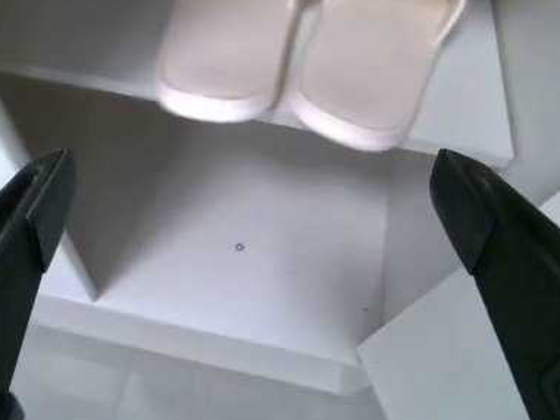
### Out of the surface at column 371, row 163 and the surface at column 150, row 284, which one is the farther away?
the surface at column 371, row 163

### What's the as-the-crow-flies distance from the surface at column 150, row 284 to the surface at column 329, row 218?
7.1 in

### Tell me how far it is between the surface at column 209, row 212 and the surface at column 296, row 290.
4.4 in

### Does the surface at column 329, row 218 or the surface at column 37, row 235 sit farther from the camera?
the surface at column 329, row 218

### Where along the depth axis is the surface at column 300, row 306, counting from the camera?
17.2 in

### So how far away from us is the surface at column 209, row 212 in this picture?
18.3 in

